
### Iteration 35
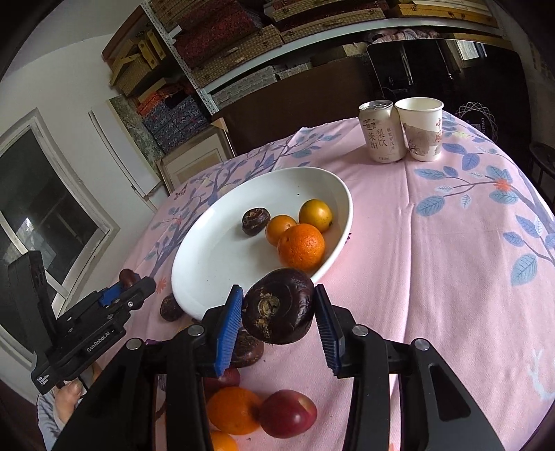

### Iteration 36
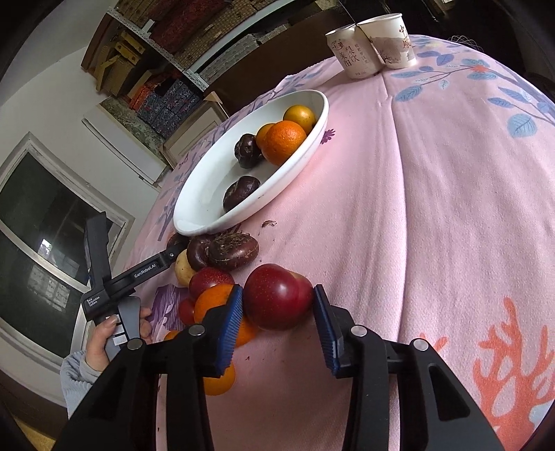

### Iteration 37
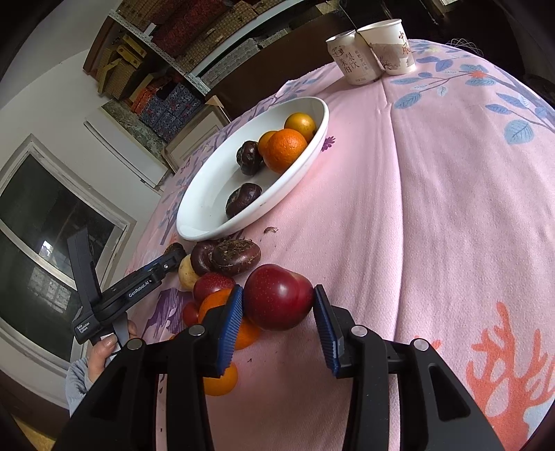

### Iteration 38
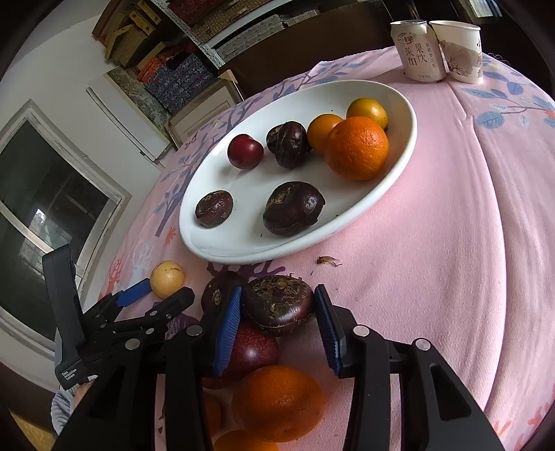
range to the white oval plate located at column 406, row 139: 0.109 meters
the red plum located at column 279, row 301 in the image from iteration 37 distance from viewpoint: 0.107 meters
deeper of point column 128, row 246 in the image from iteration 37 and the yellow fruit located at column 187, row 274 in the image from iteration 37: Point column 128, row 246 in the image from iteration 37
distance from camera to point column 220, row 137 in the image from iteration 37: 0.535 meters
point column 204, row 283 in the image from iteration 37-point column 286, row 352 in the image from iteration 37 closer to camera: Point column 286, row 352 in the image from iteration 37
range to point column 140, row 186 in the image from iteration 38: 1.161 meters
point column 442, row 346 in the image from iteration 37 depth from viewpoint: 0.070 meters
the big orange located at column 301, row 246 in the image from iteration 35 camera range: 0.189 meters
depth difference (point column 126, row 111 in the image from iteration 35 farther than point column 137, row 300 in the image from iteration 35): 0.916 meters
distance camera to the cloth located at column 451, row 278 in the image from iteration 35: 0.136 meters
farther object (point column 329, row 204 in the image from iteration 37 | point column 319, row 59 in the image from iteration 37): Point column 319, row 59 in the image from iteration 37
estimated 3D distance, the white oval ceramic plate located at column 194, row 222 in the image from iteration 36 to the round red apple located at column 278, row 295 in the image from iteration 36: 0.195 meters
